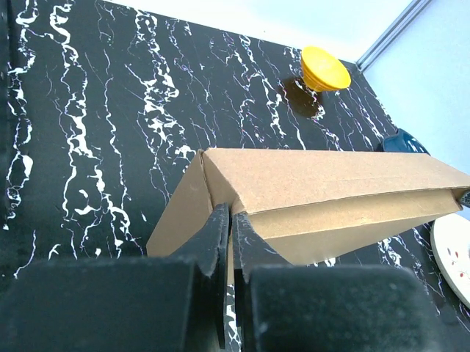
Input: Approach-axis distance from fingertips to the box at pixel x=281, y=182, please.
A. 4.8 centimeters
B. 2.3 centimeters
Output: B
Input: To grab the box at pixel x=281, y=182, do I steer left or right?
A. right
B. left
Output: A
